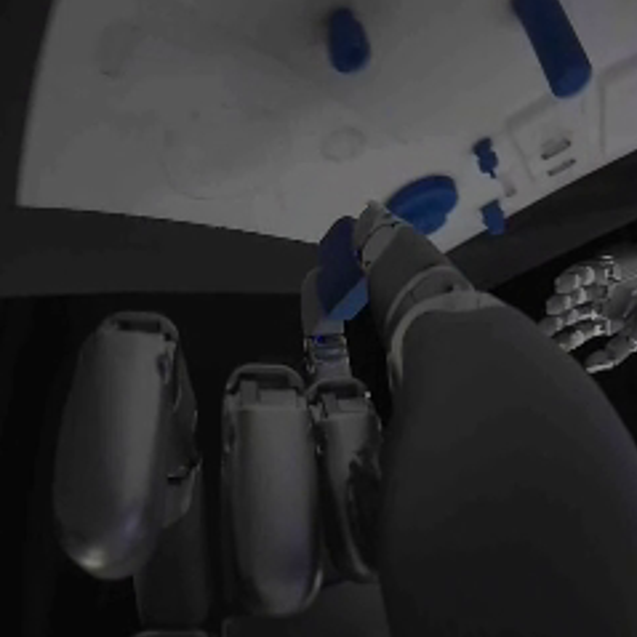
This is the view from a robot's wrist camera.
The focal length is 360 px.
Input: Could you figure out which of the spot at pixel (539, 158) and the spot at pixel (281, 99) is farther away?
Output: The spot at pixel (539, 158)
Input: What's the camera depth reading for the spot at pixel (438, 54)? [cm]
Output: Approx. 12.5 centimeters
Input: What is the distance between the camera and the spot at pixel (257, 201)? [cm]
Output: Approx. 21.5 centimeters
